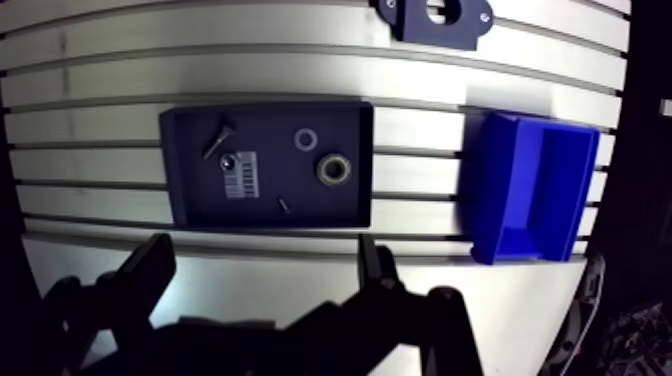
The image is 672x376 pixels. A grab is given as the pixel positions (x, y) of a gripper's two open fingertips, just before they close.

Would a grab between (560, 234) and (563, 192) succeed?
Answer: No

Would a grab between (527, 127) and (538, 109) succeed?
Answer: No

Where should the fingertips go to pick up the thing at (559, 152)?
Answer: [[545, 137], [550, 103]]

